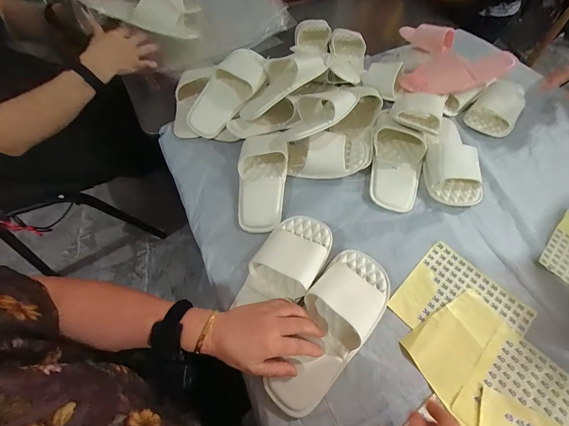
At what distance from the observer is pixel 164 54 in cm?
69.0

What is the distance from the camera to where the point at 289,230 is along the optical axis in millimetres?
441

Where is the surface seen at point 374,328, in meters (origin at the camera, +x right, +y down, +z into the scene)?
(0.131, 0.168, 0.389)

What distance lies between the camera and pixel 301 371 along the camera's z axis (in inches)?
14.02

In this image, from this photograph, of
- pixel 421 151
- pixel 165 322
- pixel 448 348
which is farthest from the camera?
pixel 421 151

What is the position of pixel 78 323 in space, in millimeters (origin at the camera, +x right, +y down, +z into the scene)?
(-246, 133, 319)

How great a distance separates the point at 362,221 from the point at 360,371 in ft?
0.782

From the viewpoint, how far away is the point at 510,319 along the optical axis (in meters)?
0.408

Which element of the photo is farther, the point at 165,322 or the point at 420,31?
the point at 420,31

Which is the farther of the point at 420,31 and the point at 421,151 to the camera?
the point at 420,31

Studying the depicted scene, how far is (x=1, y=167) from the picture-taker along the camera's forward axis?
73.6 centimetres

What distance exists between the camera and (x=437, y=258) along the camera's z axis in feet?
1.493

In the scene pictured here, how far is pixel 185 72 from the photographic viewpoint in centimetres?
67.1

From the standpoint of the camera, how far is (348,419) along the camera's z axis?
0.342 m

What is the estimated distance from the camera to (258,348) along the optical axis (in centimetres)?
33.2

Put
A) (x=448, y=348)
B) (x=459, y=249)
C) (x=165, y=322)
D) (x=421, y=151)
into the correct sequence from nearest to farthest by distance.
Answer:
(x=165, y=322)
(x=448, y=348)
(x=459, y=249)
(x=421, y=151)

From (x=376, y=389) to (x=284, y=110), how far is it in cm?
51.2

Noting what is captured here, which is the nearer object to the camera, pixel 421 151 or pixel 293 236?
pixel 293 236

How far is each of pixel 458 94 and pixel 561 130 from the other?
0.855ft

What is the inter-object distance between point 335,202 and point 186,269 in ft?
2.790

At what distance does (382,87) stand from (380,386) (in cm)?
59.8

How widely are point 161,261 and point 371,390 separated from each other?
1.027m

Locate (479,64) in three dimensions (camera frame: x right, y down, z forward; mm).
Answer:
(469, -359, 647)
